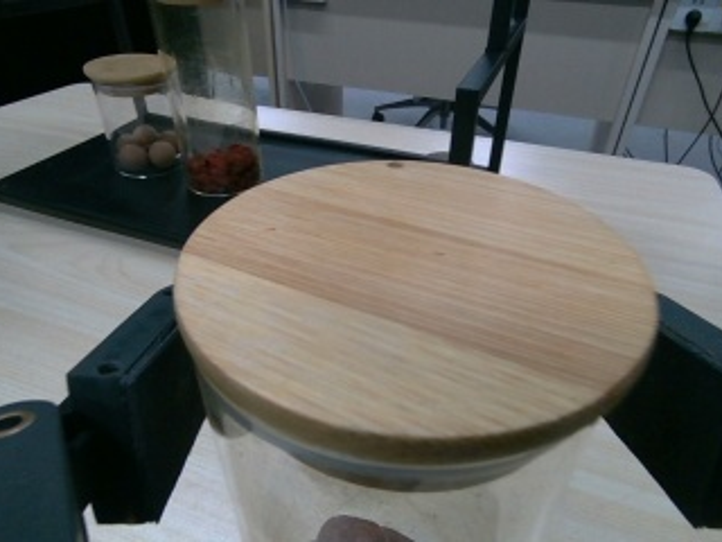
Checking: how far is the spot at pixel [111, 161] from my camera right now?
approx. 44.8 cm
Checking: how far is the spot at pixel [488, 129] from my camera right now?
approx. 222.1 cm
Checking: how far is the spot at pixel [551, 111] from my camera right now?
approx. 157.1 cm
